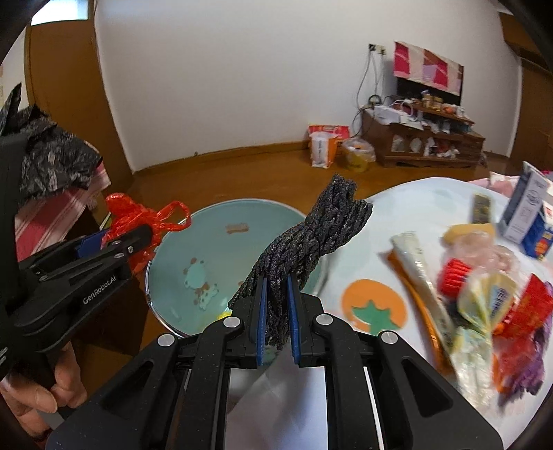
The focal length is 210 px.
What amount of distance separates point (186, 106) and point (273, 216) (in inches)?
71.78

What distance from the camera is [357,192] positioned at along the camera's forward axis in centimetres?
134.2

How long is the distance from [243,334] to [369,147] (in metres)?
1.699

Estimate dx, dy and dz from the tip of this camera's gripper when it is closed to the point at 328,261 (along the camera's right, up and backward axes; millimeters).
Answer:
(58, 0, -91)

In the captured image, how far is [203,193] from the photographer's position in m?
1.511

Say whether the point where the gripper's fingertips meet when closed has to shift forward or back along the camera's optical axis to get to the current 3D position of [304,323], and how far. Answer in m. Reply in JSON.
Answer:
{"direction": "back", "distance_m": 0.055}

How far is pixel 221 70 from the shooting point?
140.0 centimetres

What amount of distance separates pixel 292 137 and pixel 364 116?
0.725 meters

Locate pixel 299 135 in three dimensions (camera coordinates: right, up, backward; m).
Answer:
(0.243, 0.858, -1.859)

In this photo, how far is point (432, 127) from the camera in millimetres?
1322

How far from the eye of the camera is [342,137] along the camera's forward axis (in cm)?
157.7

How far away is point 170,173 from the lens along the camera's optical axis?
184.4 cm

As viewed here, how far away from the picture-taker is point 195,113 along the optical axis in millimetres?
1638

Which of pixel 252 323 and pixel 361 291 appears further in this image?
pixel 361 291

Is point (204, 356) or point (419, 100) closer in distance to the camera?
point (204, 356)

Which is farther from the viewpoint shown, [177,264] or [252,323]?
[177,264]

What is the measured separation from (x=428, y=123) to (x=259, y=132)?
5.068 feet

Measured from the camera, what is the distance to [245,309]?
8.9 cm

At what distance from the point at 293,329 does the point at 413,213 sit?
0.261m

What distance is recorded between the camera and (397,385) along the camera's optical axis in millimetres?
40

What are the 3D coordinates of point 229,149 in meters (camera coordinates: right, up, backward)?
(-0.422, 0.746, -1.920)

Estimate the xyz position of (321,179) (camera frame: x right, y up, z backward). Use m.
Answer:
(0.348, 0.342, -1.493)

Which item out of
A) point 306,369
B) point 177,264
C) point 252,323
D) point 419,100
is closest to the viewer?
point 252,323

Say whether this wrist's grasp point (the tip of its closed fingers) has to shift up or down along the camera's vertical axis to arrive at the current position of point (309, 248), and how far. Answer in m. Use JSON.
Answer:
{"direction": "up", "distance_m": 0.024}

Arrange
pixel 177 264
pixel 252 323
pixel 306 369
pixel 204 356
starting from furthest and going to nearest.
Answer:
1. pixel 177 264
2. pixel 306 369
3. pixel 252 323
4. pixel 204 356

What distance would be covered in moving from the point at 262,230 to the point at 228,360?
0.292 meters

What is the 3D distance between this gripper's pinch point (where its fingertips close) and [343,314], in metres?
0.077
